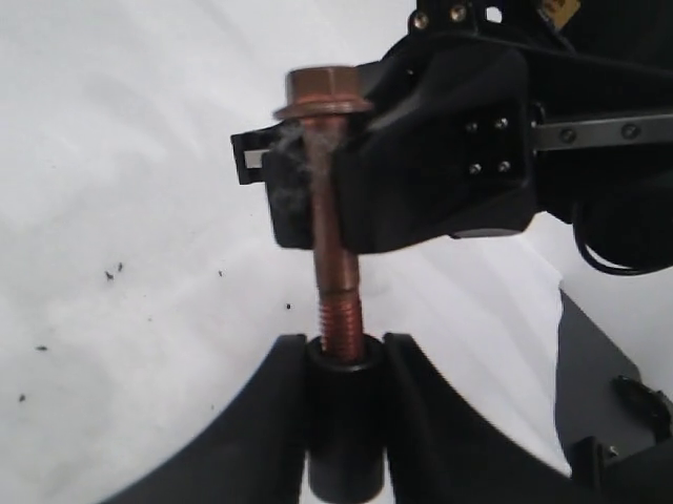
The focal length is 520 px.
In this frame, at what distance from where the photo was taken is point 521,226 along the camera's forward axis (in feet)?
0.439

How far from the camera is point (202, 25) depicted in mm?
468

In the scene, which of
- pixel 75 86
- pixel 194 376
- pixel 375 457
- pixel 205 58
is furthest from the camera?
pixel 205 58

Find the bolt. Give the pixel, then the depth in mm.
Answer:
(329,210), 100 mm

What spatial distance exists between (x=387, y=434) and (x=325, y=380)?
17 millimetres

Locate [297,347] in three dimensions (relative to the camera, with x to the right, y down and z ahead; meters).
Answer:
(-0.008, 0.024, 0.106)

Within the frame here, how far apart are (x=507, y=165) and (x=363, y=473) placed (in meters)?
0.076

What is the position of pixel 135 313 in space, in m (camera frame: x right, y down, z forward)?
(-0.094, 0.039, 0.244)

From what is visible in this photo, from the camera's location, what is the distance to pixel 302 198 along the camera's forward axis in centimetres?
10.0

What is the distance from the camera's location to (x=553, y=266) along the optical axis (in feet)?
2.278

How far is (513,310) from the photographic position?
0.523m

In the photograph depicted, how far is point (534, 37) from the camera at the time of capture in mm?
149

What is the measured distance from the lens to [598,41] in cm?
14.8

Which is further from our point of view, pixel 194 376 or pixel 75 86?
pixel 75 86

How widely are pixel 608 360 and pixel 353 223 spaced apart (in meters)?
0.614

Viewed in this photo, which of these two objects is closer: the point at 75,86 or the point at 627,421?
the point at 75,86

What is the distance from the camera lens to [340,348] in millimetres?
103

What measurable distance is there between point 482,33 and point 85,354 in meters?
0.193

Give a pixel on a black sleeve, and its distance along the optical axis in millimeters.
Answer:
(344, 420), 102 millimeters
